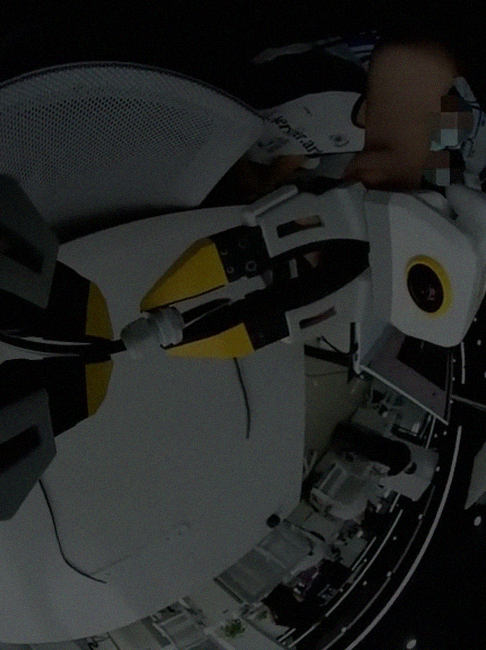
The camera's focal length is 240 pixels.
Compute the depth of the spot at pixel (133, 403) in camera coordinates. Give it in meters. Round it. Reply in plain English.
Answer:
It's roughly 0.29 metres from the lens.
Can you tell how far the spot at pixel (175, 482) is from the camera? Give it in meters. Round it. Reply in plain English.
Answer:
Approximately 0.36 metres.
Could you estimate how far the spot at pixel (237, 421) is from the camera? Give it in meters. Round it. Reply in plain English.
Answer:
0.45 metres.
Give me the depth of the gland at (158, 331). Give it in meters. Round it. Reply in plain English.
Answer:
0.11 metres.
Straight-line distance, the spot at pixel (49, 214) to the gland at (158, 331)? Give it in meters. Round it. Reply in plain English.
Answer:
Roughly 0.22 metres.
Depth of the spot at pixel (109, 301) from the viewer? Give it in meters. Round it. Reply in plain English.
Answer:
Roughly 0.25 metres from the viewpoint.
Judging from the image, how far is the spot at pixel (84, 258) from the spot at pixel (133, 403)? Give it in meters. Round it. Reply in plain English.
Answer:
That's roughly 0.20 metres.
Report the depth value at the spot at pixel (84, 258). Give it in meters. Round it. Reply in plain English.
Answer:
Estimated at 0.22 metres.
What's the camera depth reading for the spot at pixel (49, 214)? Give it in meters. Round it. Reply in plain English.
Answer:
0.18 metres or so.
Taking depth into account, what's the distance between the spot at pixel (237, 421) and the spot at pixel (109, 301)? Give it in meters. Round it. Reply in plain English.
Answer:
approx 0.33 metres
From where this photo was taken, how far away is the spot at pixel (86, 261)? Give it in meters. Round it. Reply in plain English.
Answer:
Maybe 0.22 metres.
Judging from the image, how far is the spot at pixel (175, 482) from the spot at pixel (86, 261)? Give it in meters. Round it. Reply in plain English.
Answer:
Somewhere around 0.40 metres.
